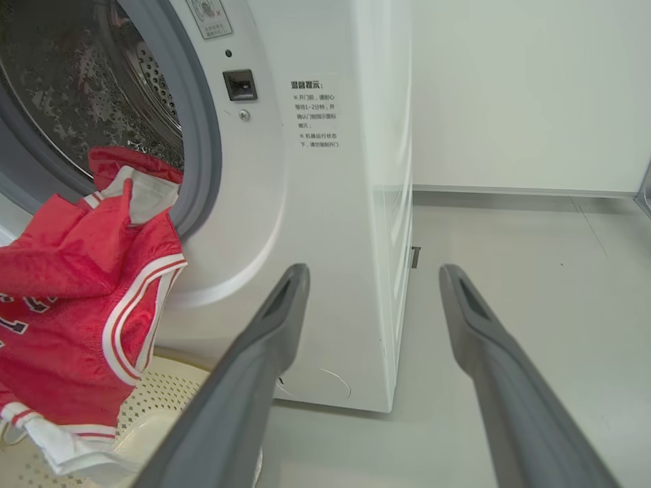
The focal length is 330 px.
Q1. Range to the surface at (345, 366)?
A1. 41.2 cm.

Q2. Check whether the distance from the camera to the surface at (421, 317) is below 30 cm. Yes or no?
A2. No.

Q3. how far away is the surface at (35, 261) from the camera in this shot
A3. 32.0 cm.

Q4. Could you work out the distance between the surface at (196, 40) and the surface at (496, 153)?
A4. 75.0 cm.

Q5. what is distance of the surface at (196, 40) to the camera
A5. 24.9 cm.

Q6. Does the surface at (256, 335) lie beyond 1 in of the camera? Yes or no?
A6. Yes.

